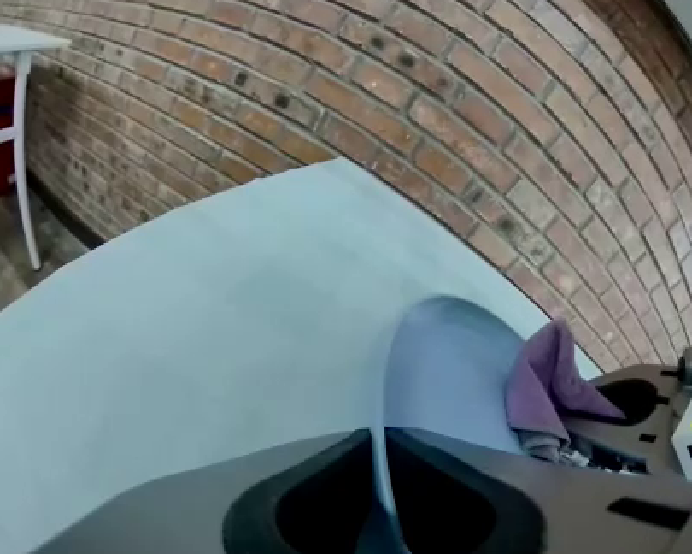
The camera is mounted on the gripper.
| the spot at pixel column 192, row 419/the plate at column 450, row 370 farther from lens | the plate at column 450, row 370 |
| the spot at pixel column 204, row 339 camera distance | 4.3 inches |
| straight-line distance the plate at column 450, row 370 to the spot at pixel column 294, row 305 | 4.5 inches |
| the spot at pixel column 306, row 82 range from camera | 16.8 inches |
| the spot at pixel column 255, row 206 observed depth | 8.2 inches |
| depth excess of the spot at pixel column 525, row 380 over the spot at pixel column 265, row 411 | 1.7 inches |
